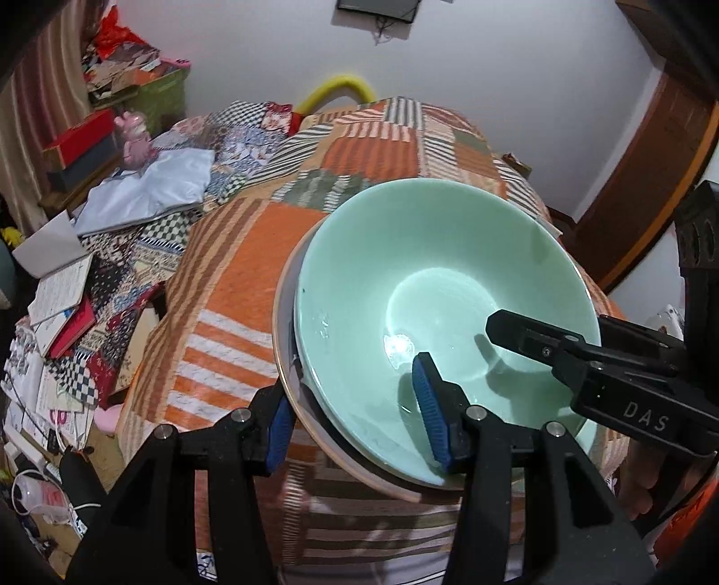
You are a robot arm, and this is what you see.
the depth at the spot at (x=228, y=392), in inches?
Estimated at 7.0in.
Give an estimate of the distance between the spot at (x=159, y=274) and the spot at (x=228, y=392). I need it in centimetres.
Estimated: 43.9cm.
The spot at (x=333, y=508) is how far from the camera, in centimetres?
Depth: 13.6cm.
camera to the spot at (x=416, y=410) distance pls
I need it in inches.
Around 4.4in.
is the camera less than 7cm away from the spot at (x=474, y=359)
No
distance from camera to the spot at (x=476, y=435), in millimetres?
Close to 66mm.
